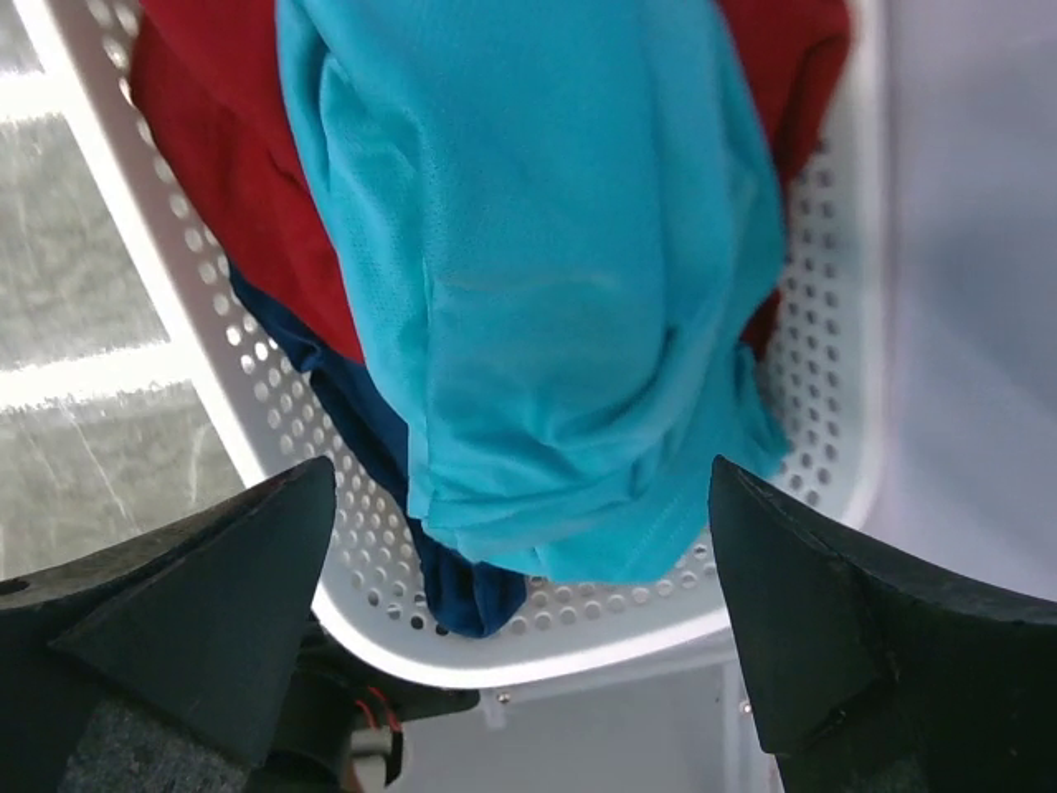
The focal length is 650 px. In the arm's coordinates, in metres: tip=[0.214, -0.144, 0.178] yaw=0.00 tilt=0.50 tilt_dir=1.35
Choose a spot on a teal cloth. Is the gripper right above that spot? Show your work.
Teal cloth: at (540, 174)
Spot straight below the gripper: (509, 411)
Offset right in the image ≈ 0.006 m
Offset up in the image ≈ 0.064 m
Image right, in the arm's axes = (cos(yaw), sin(yaw)) = (cos(0.00), sin(0.00)) = (1.000, 0.000)
Image up, in the arm's axes = (-sin(yaw), cos(yaw)) = (0.000, 1.000)
Move = offset right · image right + offset up · image up = 0.006 · (1.000, 0.000) + 0.064 · (0.000, 1.000) = (0.006, 0.064) m
Target = tip + move = (0.214, -0.144) + (0.006, 0.064) = (0.220, -0.080) m
Distance to move = √(0.006² + 0.064²) = 0.064 m
Lined up (within 0.02 m)? 0.064 ≥ 0.02, so no
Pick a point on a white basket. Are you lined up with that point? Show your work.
White basket: at (823, 379)
Spot straight below the gripper: (509, 411)
Offset right in the image ≈ 0.137 m
Offset up in the image ≈ -0.027 m (measured in the arm's xy plane; from this camera angle, the point appears above the landing spot)
Image right, in the arm's axes = (cos(yaw), sin(yaw)) = (cos(0.00), sin(0.00)) = (1.000, 0.000)
Image up, in the arm's axes = (-sin(yaw), cos(yaw)) = (0.000, 1.000)
Move = offset right · image right + offset up · image up = 0.137 · (1.000, 0.000) + (-0.027) · (0.000, 1.000) = (0.137, -0.027) m
Target = tip + move = (0.214, -0.144) + (0.137, -0.027) = (0.351, -0.171) m
Distance to move = √(0.137² + (-0.027)²) = 0.140 m
Lined up (within 0.02 m)? 0.140 ≥ 0.02, so no
